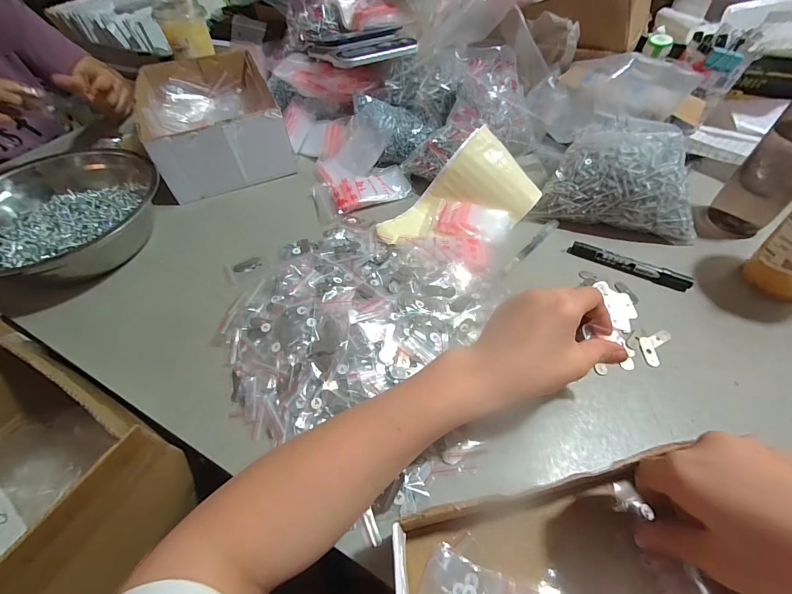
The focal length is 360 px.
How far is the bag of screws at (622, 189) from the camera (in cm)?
47.1
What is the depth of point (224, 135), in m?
0.559
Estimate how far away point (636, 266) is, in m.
0.427
